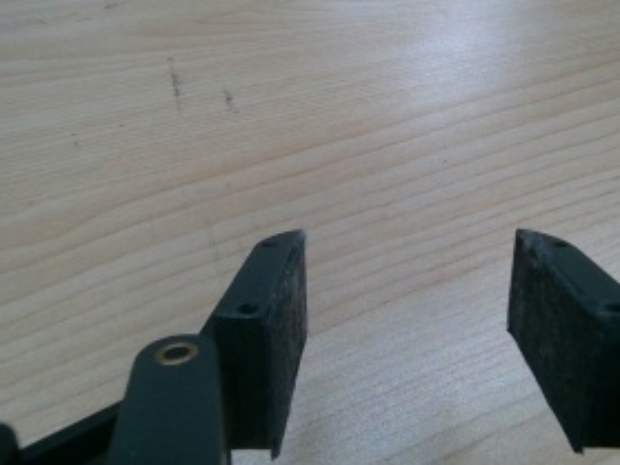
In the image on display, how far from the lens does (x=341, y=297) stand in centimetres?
15.6

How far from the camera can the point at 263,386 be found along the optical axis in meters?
0.074

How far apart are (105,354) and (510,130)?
17.2cm

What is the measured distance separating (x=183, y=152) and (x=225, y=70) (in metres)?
0.053

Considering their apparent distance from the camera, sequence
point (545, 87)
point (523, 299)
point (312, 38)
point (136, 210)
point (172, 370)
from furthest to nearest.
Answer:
point (312, 38) > point (545, 87) > point (136, 210) > point (523, 299) > point (172, 370)

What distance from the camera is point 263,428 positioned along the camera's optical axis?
7.6 centimetres

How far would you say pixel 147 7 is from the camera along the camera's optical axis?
0.259 metres

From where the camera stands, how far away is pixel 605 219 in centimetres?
16.8

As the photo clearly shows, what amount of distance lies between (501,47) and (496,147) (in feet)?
0.231

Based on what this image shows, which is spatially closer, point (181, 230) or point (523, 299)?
point (523, 299)

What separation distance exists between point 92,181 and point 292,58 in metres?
0.104

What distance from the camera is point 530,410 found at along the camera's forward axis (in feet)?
0.431

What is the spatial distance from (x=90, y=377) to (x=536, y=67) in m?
0.221

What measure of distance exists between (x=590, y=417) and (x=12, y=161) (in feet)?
0.697

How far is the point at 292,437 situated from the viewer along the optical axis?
0.133m

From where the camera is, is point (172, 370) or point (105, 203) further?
point (105, 203)

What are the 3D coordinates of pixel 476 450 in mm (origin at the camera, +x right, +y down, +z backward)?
(46, 60, -127)

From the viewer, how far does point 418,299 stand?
154 millimetres

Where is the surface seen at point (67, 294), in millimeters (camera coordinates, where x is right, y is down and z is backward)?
(-77, 20, -163)

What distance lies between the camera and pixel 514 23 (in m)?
0.241

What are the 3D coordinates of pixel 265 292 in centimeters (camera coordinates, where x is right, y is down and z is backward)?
(-0.7, 1.0, -8.0)

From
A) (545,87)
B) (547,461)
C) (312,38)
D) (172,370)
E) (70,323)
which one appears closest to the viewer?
(172,370)

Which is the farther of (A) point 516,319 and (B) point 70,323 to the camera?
(B) point 70,323
